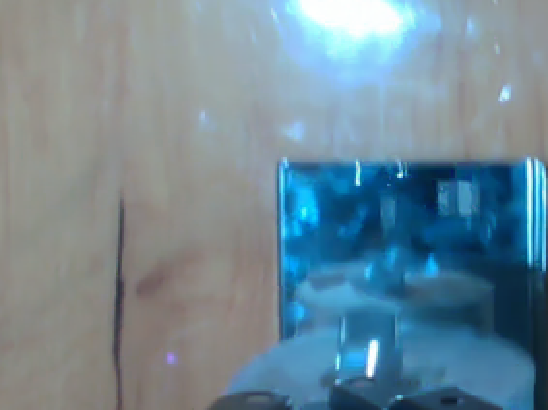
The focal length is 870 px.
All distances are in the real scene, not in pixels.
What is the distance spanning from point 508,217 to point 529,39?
66mm

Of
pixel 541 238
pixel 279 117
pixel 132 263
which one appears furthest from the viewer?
pixel 132 263

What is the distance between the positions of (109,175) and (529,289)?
16.9cm

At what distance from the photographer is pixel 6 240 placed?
1.221ft

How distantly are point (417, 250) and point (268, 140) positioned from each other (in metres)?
0.071

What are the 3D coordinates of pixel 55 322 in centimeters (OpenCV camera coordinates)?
(-8.6, 4.7, 37.2)

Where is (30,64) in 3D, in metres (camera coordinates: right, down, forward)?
(-0.094, -0.055, 0.358)

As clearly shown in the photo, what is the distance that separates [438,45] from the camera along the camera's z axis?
316 mm

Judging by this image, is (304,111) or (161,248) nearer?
(304,111)

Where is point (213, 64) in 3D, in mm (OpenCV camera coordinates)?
(-23, -54, 339)

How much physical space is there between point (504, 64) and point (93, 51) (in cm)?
15.7

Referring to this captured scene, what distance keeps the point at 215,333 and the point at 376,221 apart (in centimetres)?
8.1

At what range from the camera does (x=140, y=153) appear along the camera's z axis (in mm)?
352

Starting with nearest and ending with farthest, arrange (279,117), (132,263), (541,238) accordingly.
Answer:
(541,238) → (279,117) → (132,263)

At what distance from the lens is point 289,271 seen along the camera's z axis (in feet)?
1.118

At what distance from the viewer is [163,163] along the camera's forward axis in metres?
0.351

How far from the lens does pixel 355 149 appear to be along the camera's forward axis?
0.330 m

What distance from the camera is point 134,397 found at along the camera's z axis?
36.9 centimetres

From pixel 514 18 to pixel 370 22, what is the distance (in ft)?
0.174

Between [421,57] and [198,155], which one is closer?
[421,57]

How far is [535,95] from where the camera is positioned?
310 millimetres

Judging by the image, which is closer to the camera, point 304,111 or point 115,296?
point 304,111

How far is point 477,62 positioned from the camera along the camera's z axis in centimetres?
31.3
